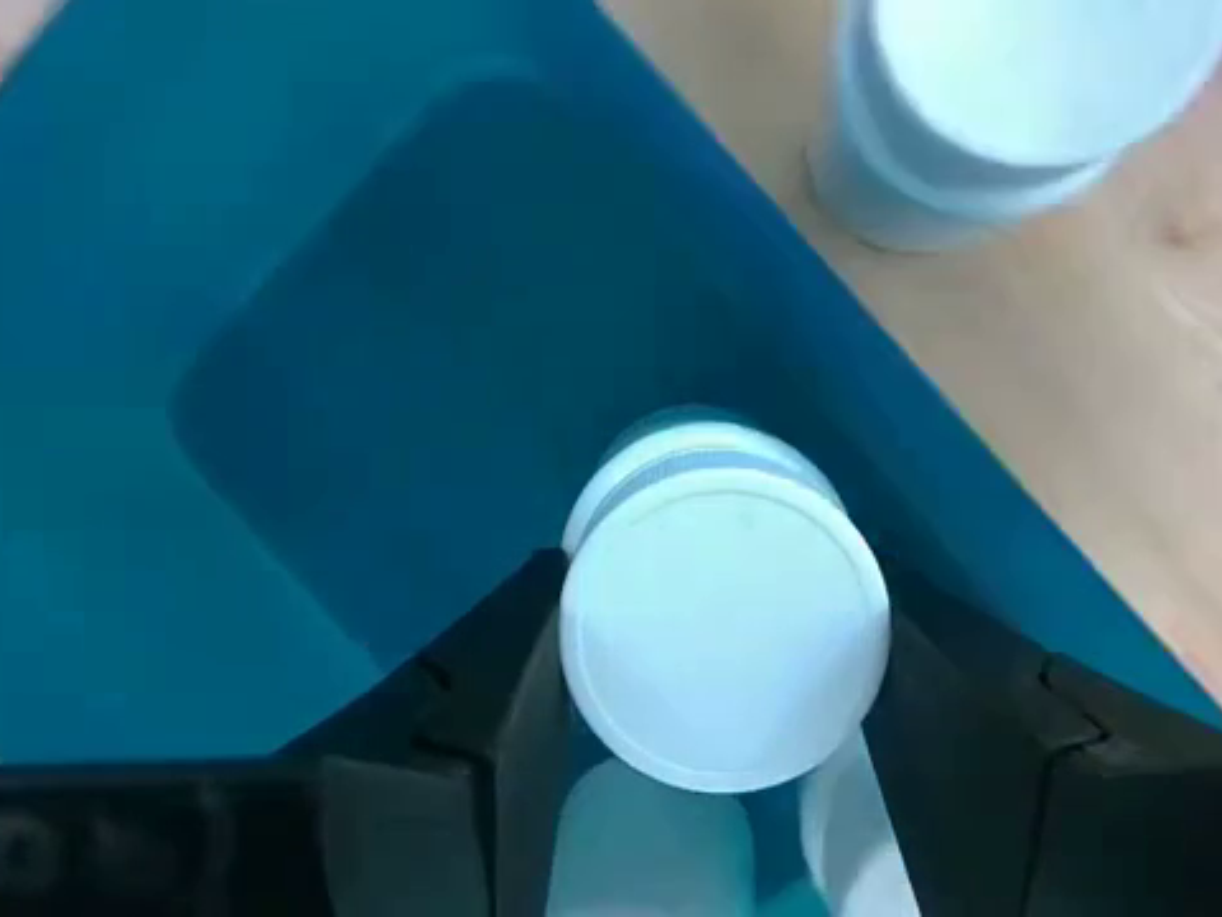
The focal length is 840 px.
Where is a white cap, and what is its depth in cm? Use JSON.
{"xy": [724, 635], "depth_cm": 8.8}
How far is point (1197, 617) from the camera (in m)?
0.155
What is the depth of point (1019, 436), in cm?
15.5
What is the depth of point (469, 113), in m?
0.158
